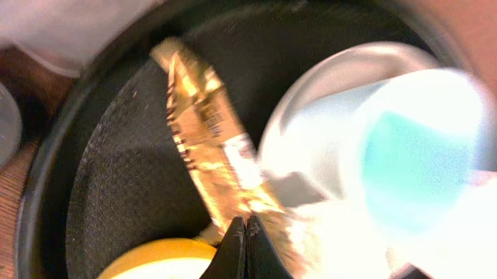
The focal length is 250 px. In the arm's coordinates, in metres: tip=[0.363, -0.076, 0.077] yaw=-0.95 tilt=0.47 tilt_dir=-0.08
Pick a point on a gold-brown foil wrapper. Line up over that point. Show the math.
Gold-brown foil wrapper: at (213, 142)
Where the gripper would land: (219, 191)
Error right in the image ≈ -0.004 m
Error up in the image ≈ 0.027 m
Image right, in the arm's axes = (cos(yaw), sin(yaw)) = (cos(-0.95), sin(-0.95)) = (0.582, -0.813)
Image up, in the arm's axes = (-sin(yaw), cos(yaw)) = (0.813, 0.582)
Move = error right × image right + error up × image up = -0.004 × (0.582, -0.813) + 0.027 × (0.813, 0.582) = (0.020, 0.019) m
Goal = tip + move = (0.363, -0.076) + (0.020, 0.019) = (0.383, -0.057) m
Length of the move = √(0.020² + 0.019²) = 0.028 m
Lined up before the move (within 0.02 m)? 0.028 ≥ 0.02, so no
